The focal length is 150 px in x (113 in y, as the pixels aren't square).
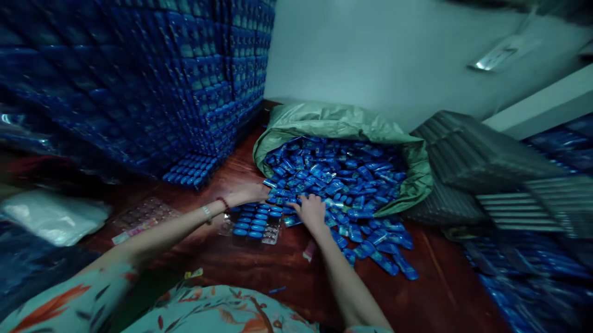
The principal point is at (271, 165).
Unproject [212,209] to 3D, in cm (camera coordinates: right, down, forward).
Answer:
(-12.6, 12.5, 31.0)

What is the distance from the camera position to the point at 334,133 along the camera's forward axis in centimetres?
45.4

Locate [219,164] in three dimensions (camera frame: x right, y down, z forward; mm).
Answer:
(-210, -4, 588)

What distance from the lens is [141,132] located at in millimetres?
367

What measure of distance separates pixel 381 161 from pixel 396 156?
6.7 centimetres

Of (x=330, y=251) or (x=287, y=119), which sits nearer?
(x=330, y=251)

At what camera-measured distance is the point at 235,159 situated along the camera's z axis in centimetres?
65.3

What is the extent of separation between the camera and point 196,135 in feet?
1.585

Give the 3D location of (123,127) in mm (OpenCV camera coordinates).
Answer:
(-329, -112, 322)

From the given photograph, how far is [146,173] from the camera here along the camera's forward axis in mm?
445

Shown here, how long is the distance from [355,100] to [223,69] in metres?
0.613

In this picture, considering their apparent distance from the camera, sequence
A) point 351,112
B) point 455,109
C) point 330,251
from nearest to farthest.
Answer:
point 330,251
point 351,112
point 455,109

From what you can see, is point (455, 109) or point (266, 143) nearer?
point (266, 143)

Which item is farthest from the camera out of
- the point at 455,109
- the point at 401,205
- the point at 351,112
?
the point at 455,109

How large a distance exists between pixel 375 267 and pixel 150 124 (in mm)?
806

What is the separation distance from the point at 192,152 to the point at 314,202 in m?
0.502

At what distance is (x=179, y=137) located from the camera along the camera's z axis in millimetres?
518

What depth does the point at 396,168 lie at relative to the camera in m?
0.526

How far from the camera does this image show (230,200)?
33.3 centimetres

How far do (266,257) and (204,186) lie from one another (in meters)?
0.342

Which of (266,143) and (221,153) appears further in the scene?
(221,153)

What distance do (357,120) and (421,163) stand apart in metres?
0.271

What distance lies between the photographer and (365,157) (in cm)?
52.5
